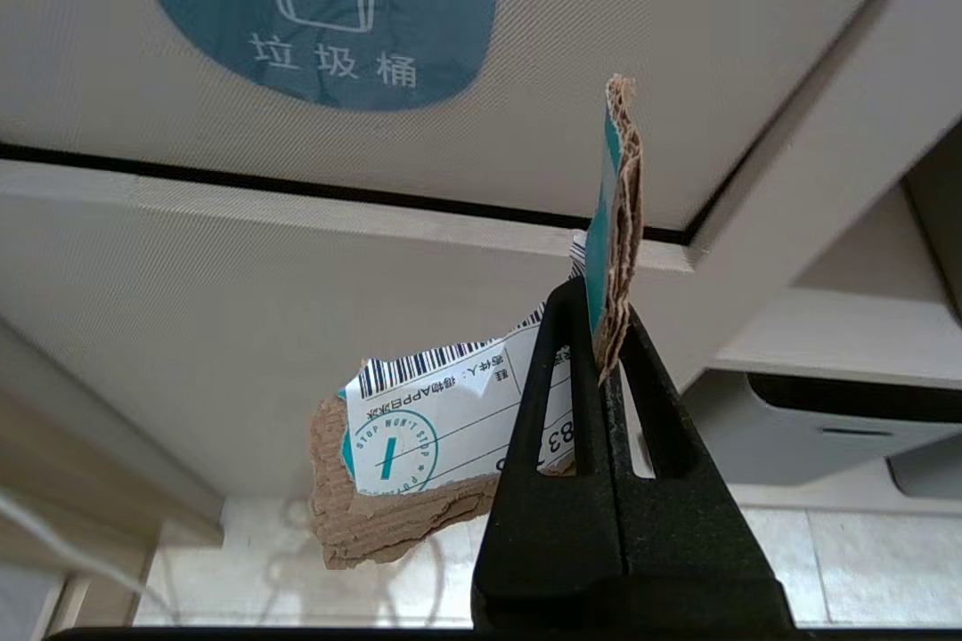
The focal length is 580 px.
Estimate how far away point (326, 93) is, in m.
0.198
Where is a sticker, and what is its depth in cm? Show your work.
Pixel: (354, 54)
Opposite edges: (208, 55), (485, 55)
Span in pixels = 485 − 208 = 277 px
True span ≈ 8.8 cm
Distance from the camera = focal length × true span ÷ span in pixels = 580 × 8.8 ÷ 277 = 18.4 cm
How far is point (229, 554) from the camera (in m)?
0.701
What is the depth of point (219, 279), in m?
0.276
